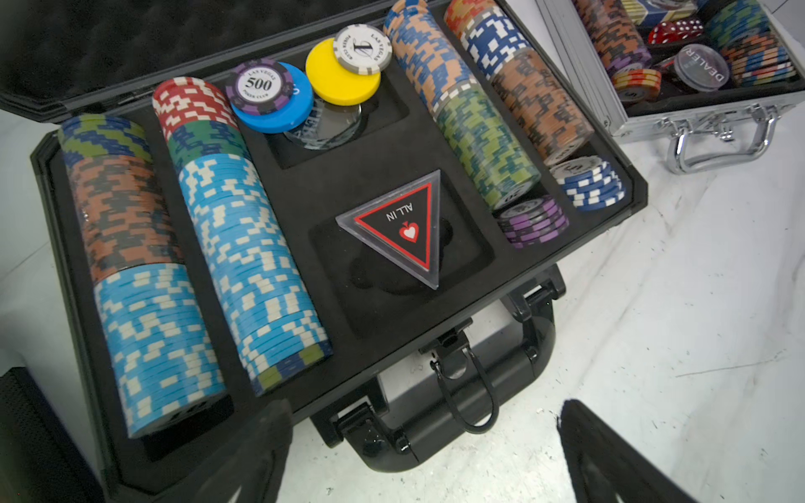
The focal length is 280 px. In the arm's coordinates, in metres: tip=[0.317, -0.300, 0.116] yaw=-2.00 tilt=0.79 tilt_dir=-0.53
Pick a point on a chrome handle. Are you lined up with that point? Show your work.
Chrome handle: pixel (683, 166)
Going straight down, the gripper lands at: (398, 381)
Offset right in the image ~ 0.247 m
Offset up in the image ~ 0.164 m
Image right, in the arm's axes = (cos(yaw), sin(yaw)) = (cos(-2.00), sin(-2.00)) = (-0.416, -0.909)
Image up, in the arm's axes = (-sin(yaw), cos(yaw)) = (0.909, -0.416)
Move = offset right * image right + offset up * image up = 0.247 * (-0.416, -0.909) + 0.164 * (0.909, -0.416) = (0.046, -0.293) m
Goal = tip + move = (0.317, -0.300) + (0.046, -0.293) = (0.363, -0.593) m
Length of the move = sqrt(0.046**2 + (-0.293)**2) = 0.297 m
Lined up (within 0.02 m)? 0.297 >= 0.02, so no
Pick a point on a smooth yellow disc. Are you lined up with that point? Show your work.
Smooth yellow disc: pixel (345, 88)
Going straight down, the gripper lands at: (398, 381)
Offset right in the image ~ -0.041 m
Offset up in the image ~ 0.171 m
Image right, in the arm's axes = (cos(yaw), sin(yaw)) = (cos(-2.00), sin(-2.00)) = (-0.416, -0.909)
Image up, in the arm's axes = (-sin(yaw), cos(yaw)) = (0.909, -0.416)
Move = offset right * image right + offset up * image up = -0.041 * (-0.416, -0.909) + 0.171 * (0.909, -0.416) = (0.172, -0.034) m
Goal = tip + move = (0.317, -0.300) + (0.172, -0.034) = (0.489, -0.334) m
Length of the move = sqrt(0.172**2 + (-0.034)**2) = 0.175 m
Lined up (within 0.02 m)? 0.175 >= 0.02, so no
